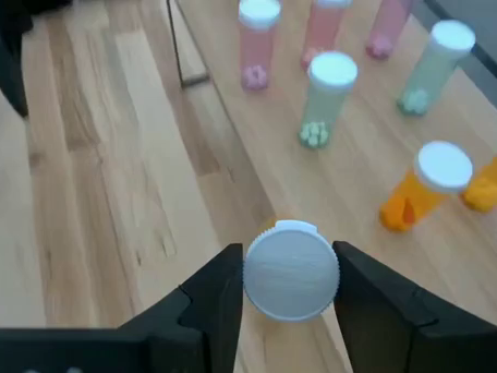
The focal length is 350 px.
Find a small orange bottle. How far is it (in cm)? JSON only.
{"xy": [438, 178], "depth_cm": 16.5}
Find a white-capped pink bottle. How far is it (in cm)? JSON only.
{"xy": [254, 28], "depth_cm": 21.8}
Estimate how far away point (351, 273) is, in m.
0.086
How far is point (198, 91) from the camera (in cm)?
46.6
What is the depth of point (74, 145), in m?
0.419
